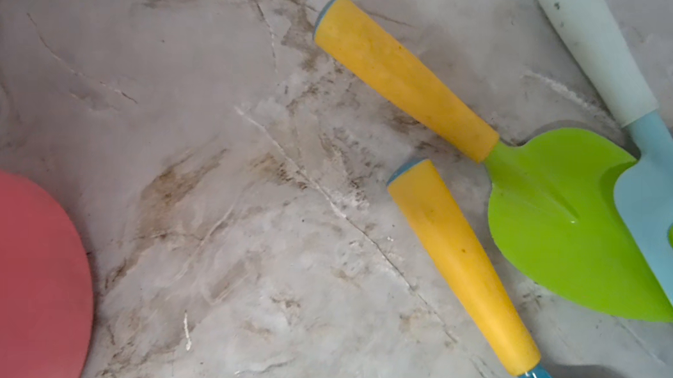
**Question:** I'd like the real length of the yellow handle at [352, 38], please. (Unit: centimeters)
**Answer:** 10.0 cm

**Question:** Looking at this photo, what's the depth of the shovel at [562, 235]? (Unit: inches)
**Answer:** 8.1 in

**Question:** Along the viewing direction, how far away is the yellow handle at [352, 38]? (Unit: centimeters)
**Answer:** 19.9 cm

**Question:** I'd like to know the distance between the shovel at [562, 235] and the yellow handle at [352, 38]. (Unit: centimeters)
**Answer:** 13.1 cm

